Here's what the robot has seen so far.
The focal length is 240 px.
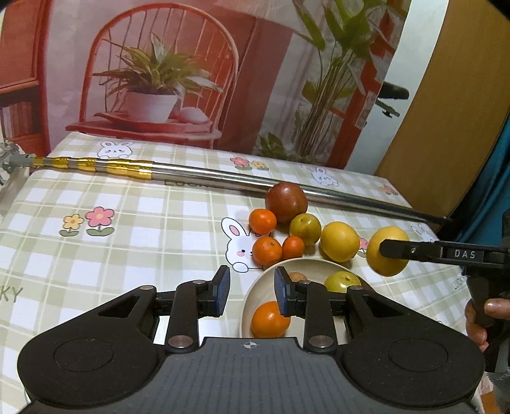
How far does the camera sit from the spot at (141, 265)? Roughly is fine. 24 centimetres.
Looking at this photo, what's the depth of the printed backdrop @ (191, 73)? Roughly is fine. Close to 52 centimetres.
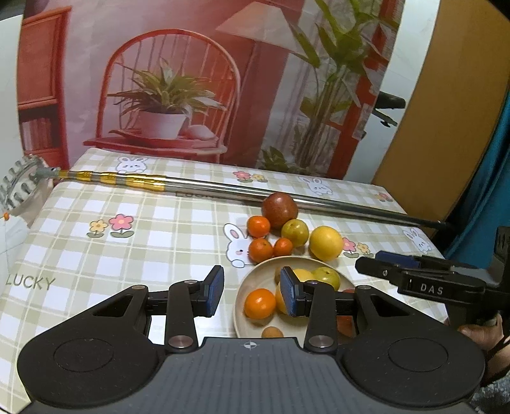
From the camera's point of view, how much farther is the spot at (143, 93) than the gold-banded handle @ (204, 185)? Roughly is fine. The spot at (143, 93) sits 12 centimetres further back.
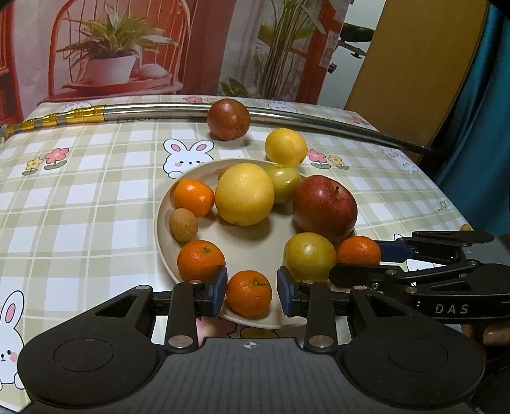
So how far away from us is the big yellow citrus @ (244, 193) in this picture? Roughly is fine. It's roughly 20 centimetres from the lens.
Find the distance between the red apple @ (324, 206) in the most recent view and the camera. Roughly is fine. About 21 centimetres.
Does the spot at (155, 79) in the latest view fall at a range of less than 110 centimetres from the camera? yes
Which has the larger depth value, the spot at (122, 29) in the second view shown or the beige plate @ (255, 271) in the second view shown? The spot at (122, 29) in the second view shown, I'd say.
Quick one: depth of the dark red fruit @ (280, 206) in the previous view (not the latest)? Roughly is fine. 39 centimetres from the camera.
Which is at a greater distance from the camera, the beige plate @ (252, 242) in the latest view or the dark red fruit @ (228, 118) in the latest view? The dark red fruit is the farther one.
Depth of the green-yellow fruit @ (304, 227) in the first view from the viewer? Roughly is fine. Depth: 31 centimetres.
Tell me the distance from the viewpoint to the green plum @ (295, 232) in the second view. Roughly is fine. Around 37 centimetres.
